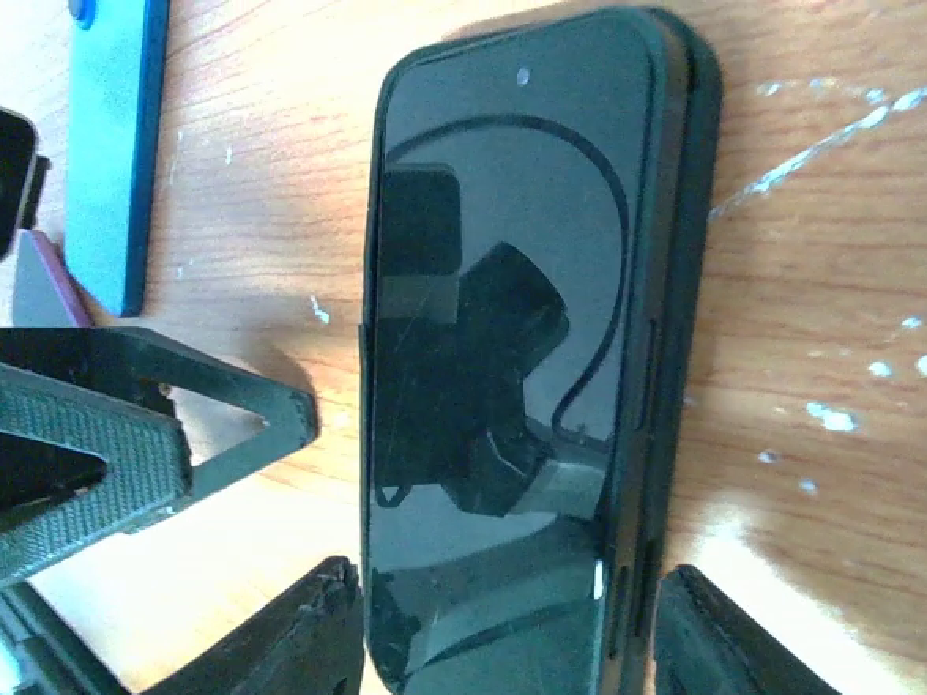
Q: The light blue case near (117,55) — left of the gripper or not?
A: Yep.
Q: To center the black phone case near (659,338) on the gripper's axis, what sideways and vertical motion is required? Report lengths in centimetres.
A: 2.4 centimetres to the right and 3.2 centimetres up.
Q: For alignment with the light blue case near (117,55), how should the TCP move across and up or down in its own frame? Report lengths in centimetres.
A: 14.8 centimetres to the left and 7.3 centimetres up.
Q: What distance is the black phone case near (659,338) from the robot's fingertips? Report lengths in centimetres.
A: 4.6 centimetres.
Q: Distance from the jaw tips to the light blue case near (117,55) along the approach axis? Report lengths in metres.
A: 0.185 metres.
